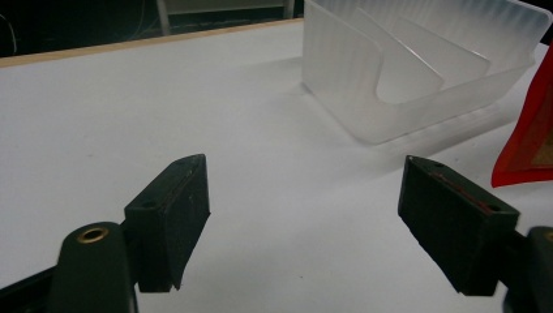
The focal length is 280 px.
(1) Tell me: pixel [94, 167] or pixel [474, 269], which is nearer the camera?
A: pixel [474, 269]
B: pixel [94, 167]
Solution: A
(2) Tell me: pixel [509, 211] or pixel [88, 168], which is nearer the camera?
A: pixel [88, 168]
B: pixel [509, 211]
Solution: B
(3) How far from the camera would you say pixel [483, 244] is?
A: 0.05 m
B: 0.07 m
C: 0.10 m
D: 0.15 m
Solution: B
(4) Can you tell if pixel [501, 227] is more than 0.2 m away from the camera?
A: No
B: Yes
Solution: A
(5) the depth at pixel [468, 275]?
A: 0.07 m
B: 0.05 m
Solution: A
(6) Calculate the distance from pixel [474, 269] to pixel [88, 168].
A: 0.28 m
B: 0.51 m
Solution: A
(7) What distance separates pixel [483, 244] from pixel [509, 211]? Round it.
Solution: 0.01 m
